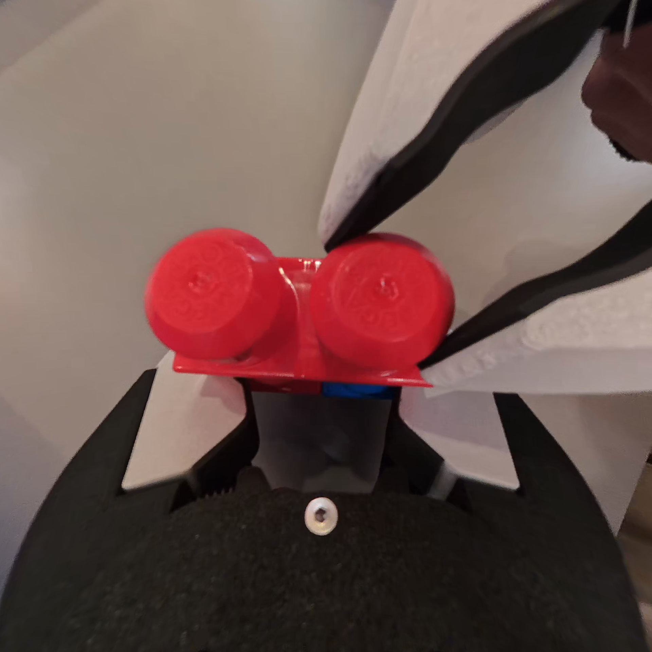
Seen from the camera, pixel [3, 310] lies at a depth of 15.4 cm.
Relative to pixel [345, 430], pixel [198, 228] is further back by 2.7 cm.
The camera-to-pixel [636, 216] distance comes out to 4.2 cm.
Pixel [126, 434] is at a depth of 6.7 cm.
